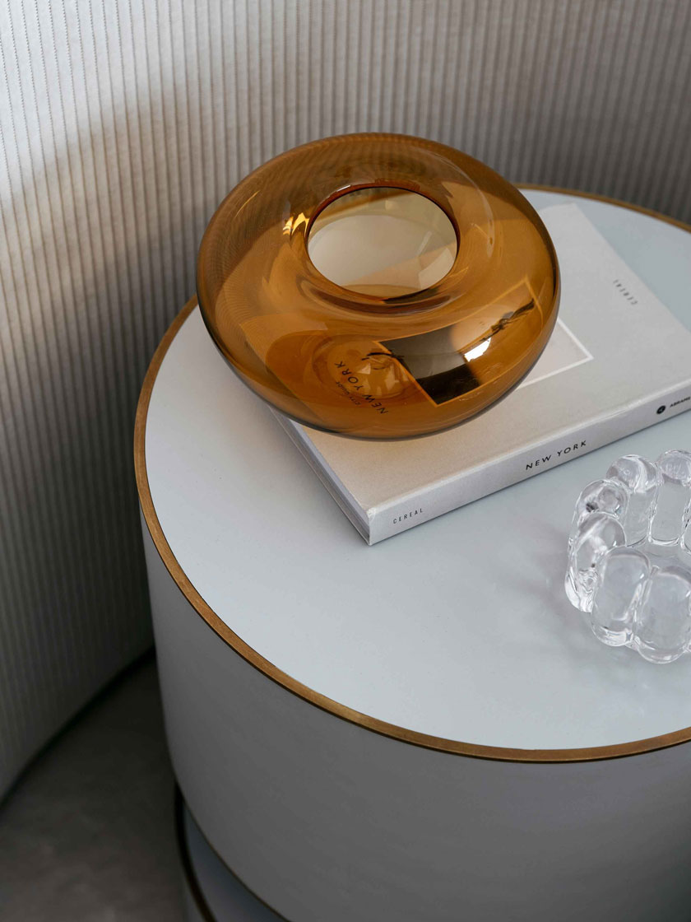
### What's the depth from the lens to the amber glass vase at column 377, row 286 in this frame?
~946 mm

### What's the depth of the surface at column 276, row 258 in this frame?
~894 mm

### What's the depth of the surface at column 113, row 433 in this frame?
~1172 mm

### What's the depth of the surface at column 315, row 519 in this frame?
~915 mm

